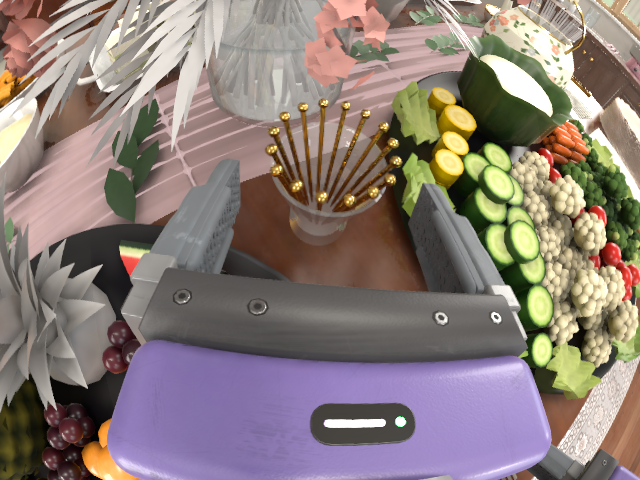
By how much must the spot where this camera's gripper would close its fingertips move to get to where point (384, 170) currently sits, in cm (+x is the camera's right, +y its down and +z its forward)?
(3.3, -1.7, 1.7)

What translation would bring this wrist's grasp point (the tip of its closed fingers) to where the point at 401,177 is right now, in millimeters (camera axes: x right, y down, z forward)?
(73, -35, 116)

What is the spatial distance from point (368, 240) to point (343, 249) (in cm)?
2.4

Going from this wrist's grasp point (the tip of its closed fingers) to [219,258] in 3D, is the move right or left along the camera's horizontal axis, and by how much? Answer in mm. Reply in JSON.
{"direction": "left", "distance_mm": 47}

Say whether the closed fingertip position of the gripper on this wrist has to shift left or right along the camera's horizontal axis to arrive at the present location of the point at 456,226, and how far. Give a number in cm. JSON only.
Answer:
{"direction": "right", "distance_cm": 5.3}

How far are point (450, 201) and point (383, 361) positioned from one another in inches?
9.19

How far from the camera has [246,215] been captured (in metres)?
0.24

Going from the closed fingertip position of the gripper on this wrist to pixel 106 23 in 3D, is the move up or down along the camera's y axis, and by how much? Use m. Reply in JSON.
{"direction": "up", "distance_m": 0.078}

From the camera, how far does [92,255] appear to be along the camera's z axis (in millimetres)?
204

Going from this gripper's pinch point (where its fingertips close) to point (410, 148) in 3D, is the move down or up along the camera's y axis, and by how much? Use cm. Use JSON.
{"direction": "up", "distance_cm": 7.0}

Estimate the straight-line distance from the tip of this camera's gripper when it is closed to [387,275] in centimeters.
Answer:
11.2

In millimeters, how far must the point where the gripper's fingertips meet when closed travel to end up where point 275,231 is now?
99

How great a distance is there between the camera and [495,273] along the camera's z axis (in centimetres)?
9.5

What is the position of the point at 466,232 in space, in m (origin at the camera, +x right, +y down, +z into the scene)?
(0.062, -0.003, 0.113)

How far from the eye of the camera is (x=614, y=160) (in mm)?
352

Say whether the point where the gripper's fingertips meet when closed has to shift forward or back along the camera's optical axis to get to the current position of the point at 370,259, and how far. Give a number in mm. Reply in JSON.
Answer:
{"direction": "forward", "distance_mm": 87}

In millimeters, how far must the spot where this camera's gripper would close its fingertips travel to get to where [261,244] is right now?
102

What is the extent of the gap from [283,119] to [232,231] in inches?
3.02

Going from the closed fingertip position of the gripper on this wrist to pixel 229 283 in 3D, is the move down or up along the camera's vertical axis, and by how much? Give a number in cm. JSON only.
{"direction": "down", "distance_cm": 3.5}

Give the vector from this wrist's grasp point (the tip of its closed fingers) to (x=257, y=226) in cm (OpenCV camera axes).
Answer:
(-5.7, 1.4, 8.8)
